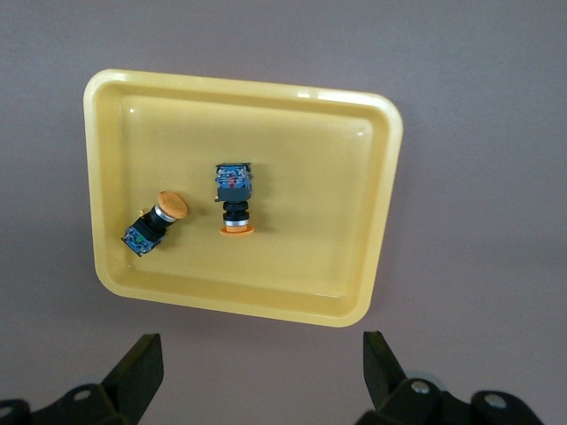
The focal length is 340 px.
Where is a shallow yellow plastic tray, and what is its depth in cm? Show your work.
Position in the image: (320, 146)
Opposite edges: (90, 181), (386, 213)
Size in the image = sqrt((386 - 90)**2 + (213 - 181)**2) = 298 px
Physical size ~ 33.1 cm
Depth = focal length * physical size / size in the image = 340 * 33.1 / 298 = 37.8 cm
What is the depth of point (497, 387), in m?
0.433
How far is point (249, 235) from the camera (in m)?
0.414
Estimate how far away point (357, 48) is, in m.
0.342
